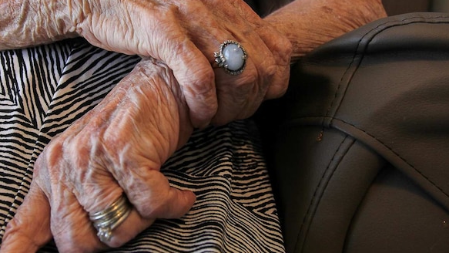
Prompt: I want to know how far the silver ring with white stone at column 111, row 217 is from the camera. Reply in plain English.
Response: The z-distance from the camera to the silver ring with white stone at column 111, row 217 is 10.4 inches.

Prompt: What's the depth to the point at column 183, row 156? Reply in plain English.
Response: Seen from the camera, the point at column 183, row 156 lies at a depth of 12.9 inches.

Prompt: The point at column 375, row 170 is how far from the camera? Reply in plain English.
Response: The point at column 375, row 170 sits 11.6 inches from the camera.

